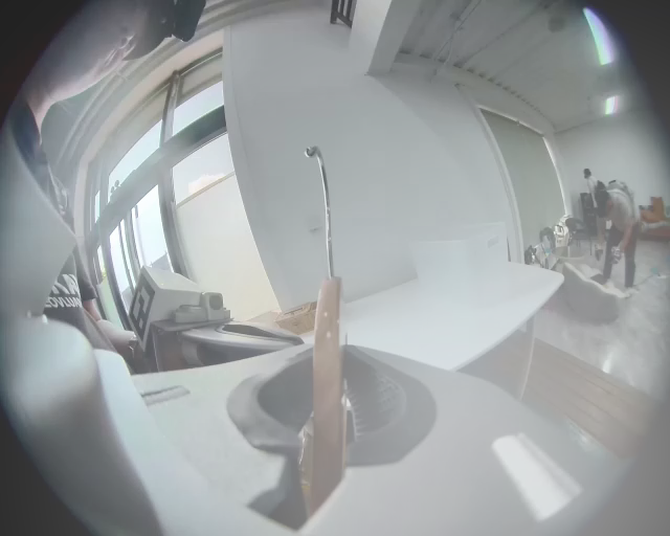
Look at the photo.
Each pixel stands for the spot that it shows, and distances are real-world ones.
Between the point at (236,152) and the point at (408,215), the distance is 122.3 centimeters.
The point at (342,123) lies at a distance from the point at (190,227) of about 157.5 centimeters.
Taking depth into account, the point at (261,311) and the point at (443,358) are 131.3 centimeters apart.
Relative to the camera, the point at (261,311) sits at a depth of 125.3 centimeters.
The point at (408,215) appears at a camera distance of 95.5 centimeters.
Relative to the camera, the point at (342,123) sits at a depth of 85.9 centimeters.
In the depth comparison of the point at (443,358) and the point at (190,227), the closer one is the point at (443,358).
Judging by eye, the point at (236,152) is 81.0 centimeters from the camera.
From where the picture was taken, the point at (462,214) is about 99.6 centimeters away.
